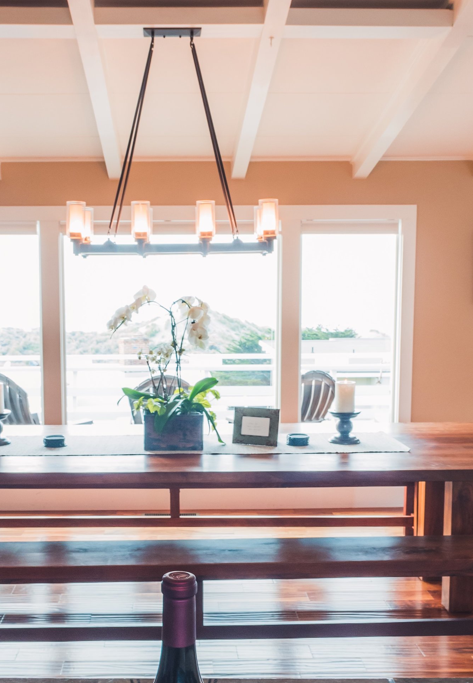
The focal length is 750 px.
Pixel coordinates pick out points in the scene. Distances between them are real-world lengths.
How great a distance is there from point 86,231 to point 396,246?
266cm

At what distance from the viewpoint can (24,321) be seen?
520cm

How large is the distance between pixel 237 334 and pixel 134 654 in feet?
9.53

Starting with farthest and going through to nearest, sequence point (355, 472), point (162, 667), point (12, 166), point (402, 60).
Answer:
point (12, 166), point (402, 60), point (355, 472), point (162, 667)

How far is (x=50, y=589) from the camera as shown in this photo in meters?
3.48

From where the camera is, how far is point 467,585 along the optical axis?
10.7ft

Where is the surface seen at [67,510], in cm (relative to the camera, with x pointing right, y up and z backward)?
(-116, -116, -503)

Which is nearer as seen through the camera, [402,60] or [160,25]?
[160,25]

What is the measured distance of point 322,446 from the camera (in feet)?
10.6

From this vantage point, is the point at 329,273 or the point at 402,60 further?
the point at 329,273

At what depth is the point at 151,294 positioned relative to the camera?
9.52 ft

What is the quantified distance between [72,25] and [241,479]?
2.18 metres

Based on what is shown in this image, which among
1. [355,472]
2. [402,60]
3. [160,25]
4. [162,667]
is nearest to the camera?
[162,667]

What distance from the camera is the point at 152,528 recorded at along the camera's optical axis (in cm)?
457

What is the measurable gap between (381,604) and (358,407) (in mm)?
2217

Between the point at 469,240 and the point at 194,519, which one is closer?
the point at 194,519

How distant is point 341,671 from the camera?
9.05ft

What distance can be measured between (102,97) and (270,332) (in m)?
2.05

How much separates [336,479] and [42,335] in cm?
294

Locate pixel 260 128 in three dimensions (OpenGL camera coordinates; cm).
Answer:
(14, 132, -488)

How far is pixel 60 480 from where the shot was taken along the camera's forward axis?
8.95 feet

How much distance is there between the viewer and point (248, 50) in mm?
3924

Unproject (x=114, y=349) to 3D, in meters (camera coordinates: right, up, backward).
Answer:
(-0.88, -0.06, -5.36)
